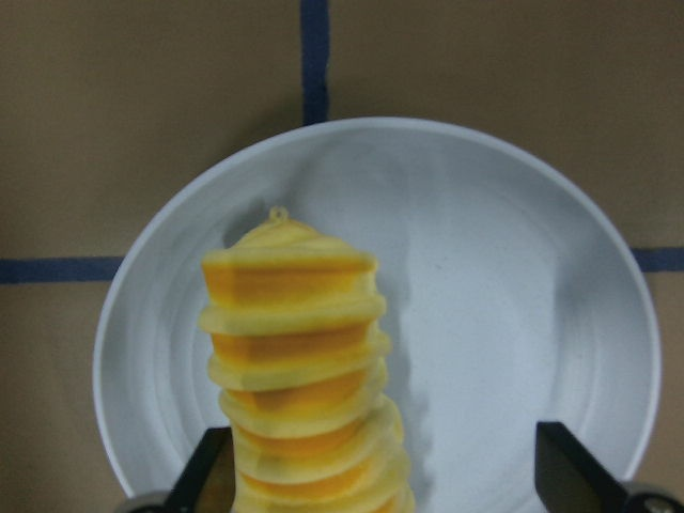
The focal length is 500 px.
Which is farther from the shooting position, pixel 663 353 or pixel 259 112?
pixel 663 353

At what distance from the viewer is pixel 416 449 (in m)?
0.21

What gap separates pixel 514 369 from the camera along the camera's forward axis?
20.3cm

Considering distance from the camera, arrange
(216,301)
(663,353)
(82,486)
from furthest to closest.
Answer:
1. (82,486)
2. (663,353)
3. (216,301)

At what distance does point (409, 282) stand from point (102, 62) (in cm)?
13.8

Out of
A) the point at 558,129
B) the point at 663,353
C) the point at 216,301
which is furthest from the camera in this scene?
the point at 663,353

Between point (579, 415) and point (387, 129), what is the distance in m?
0.14

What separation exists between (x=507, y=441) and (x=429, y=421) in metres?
0.04

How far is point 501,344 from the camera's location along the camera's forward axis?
20.0 cm

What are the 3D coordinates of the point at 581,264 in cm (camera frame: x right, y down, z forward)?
(8.9, 0.3, 18.6)

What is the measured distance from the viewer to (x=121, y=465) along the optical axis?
18.4cm

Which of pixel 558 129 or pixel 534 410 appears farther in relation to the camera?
pixel 534 410

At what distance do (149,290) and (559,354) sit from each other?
160 mm

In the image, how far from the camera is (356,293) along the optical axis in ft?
0.53

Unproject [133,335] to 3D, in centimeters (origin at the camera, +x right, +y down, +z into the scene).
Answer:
(-7.6, 2.8, 18.0)

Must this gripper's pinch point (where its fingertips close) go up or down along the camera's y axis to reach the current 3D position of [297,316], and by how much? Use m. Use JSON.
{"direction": "up", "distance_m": 0.039}

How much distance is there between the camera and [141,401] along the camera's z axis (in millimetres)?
189

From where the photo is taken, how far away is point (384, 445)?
173 millimetres

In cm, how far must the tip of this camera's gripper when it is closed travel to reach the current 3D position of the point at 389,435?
1.8

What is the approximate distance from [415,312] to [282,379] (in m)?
0.07

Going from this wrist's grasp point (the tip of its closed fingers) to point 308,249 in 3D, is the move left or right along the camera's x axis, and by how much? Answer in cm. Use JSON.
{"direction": "left", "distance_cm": 2.3}

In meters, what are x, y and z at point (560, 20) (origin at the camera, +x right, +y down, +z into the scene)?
(0.074, -0.081, 0.170)

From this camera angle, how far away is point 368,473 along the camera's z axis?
16.8 cm

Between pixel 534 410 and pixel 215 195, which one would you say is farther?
pixel 534 410

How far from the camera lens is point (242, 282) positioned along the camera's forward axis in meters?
0.15

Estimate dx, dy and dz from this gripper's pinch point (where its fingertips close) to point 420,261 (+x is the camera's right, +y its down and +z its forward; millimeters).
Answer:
(18, -56, 31)

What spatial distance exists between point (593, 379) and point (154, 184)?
187 mm
